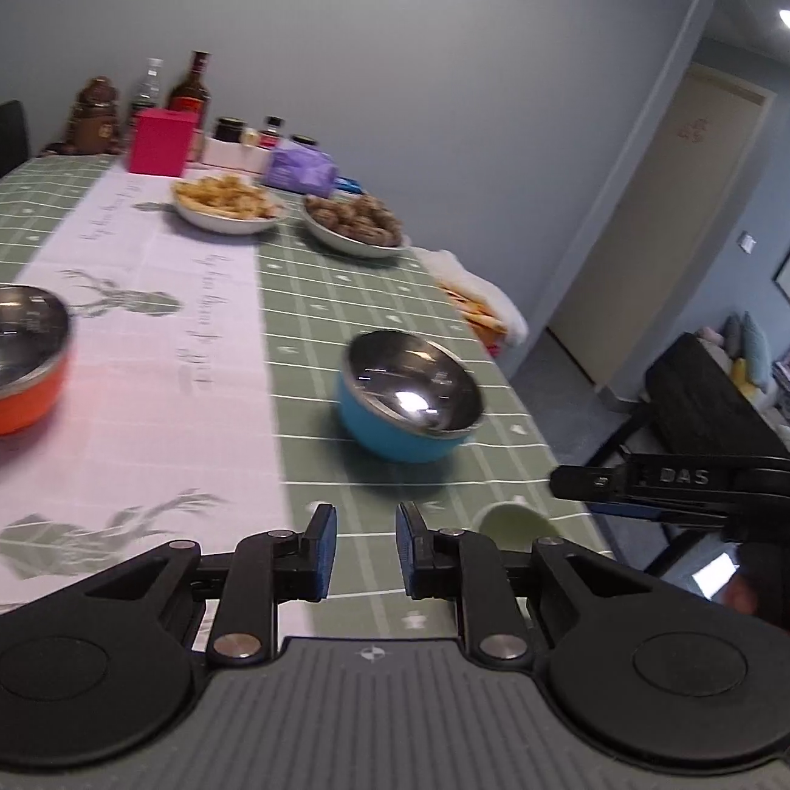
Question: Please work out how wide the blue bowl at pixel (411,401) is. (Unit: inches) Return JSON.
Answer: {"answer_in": 4.7}

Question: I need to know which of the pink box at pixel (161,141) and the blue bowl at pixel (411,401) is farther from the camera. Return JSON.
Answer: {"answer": "pink box"}

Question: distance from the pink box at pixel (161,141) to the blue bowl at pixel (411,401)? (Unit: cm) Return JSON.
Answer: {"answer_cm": 71.4}

